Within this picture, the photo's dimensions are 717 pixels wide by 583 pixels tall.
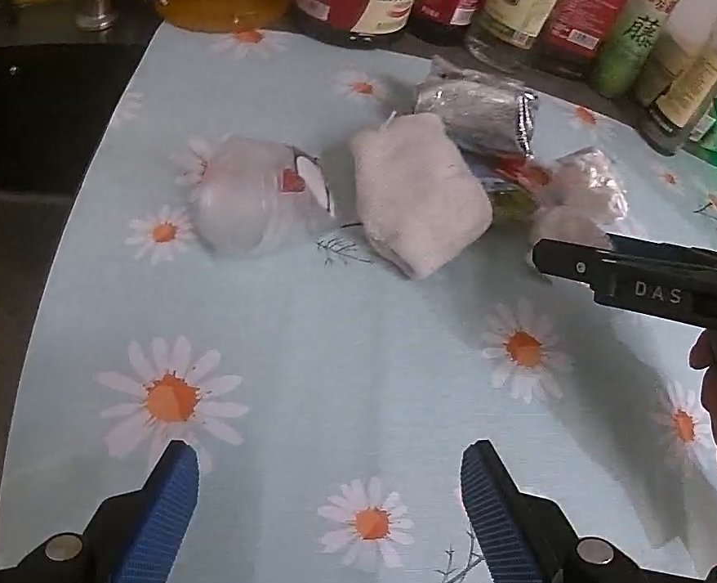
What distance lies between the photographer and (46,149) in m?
0.398

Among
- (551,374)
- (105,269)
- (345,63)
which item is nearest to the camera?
(105,269)

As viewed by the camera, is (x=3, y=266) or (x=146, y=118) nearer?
(x=146, y=118)

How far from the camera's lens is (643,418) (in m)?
0.267

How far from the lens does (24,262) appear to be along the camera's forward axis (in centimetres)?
41.8

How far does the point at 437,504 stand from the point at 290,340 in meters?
0.103

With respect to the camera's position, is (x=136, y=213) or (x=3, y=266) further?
(x=3, y=266)

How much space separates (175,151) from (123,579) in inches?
10.21

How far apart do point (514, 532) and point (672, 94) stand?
0.475 m

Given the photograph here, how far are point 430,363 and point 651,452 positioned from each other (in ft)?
0.503

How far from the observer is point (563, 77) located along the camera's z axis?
0.448m

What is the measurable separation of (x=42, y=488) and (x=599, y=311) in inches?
12.78

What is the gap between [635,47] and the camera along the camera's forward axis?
0.400 metres

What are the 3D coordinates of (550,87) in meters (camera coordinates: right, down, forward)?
(0.184, -0.195, 0.430)

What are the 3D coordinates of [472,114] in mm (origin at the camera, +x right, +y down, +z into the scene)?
(73, -113, 301)

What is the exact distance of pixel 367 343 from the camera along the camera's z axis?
0.811 ft

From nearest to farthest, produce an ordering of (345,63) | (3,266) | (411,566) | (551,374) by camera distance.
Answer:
(411,566), (551,374), (345,63), (3,266)

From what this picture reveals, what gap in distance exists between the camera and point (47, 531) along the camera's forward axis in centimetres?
16.4

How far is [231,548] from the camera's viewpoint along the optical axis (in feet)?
0.602

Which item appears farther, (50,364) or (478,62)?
(478,62)

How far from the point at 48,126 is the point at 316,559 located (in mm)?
417

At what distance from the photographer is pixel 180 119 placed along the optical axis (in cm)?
29.3

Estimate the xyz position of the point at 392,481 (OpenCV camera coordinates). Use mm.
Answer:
(16, 85, 215)
